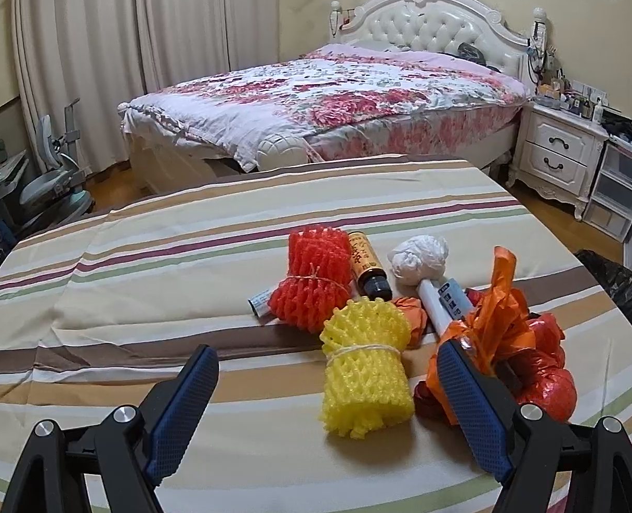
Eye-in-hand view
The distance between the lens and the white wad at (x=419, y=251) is 0.230 meters.
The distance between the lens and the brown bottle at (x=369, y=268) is 0.236 meters.
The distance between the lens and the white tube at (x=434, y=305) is 0.210 meters.
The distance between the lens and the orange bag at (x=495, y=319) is 0.138 meters.
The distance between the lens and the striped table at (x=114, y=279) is 0.278 meters.
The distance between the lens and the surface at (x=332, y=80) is 1.056 meters.
